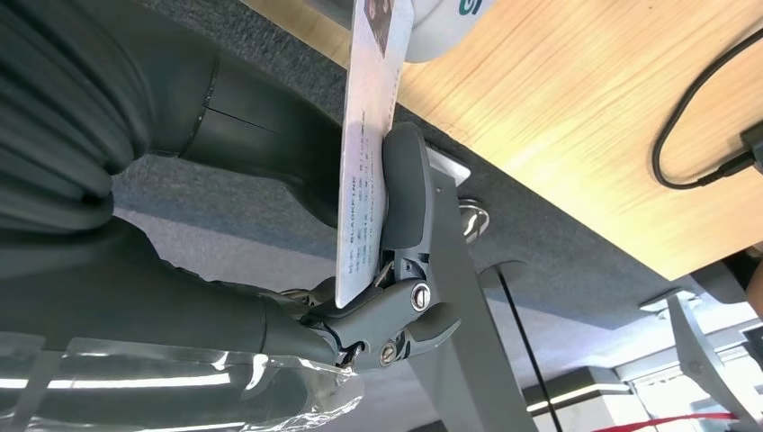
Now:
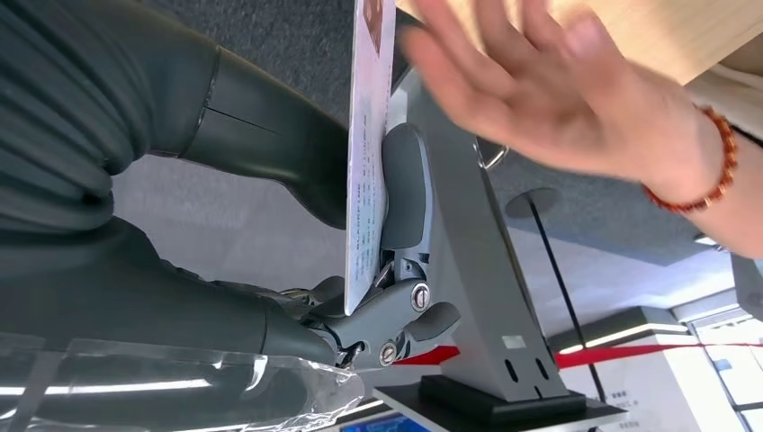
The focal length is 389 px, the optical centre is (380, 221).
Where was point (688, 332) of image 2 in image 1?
[630, 391]
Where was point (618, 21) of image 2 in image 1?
[725, 202]
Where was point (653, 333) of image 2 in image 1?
[600, 394]
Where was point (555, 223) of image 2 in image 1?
[520, 292]
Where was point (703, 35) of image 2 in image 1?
out of view
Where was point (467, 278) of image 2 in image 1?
[471, 377]
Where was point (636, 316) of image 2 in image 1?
[584, 376]
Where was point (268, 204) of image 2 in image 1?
[237, 271]
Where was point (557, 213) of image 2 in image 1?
[523, 283]
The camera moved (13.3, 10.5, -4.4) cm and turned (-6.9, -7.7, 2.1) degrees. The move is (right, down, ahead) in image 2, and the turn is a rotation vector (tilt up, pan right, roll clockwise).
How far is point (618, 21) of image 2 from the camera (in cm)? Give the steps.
Same point in image 1: (725, 202)
Lens distortion: small
With the camera's turn undone = (725, 202) rotated by (6.9, 7.7, -2.1) degrees = (837, 132)
Shift in x = 837 - 618 = 219 px
Pixels from centre = 837 - 380 = 457 px
Depth = (focal length × move right - pixels from centre × move ahead) / shift = (389 × 13.3 - 457 × (-4.4)) / 219 = (5173.7 - (-2010.8)) / 219 = 7184.5 / 219 = 32.8 cm
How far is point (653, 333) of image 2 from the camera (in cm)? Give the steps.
Same point in image 1: (600, 394)
Lens distortion: small
With the camera's turn undone = (600, 394) rotated by (6.9, 7.7, -2.1) degrees = (668, 344)
Shift in x = 668 - 653 = 15 px
Pixels from centre = 668 - 380 = 288 px
Depth = (focal length × move right - pixels from centre × move ahead) / shift = (389 × 13.3 - 288 × (-4.4)) / 15 = (5173.7 - (-1267.2)) / 15 = 6440.9 / 15 = 429.4 cm
